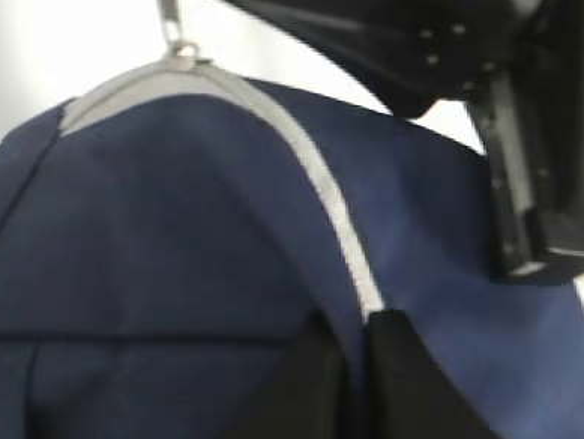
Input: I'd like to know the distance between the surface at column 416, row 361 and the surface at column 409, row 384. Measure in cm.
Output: 0.7 cm
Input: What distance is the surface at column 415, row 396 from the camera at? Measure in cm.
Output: 8.9 cm
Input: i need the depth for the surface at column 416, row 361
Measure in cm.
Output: 9.8 cm
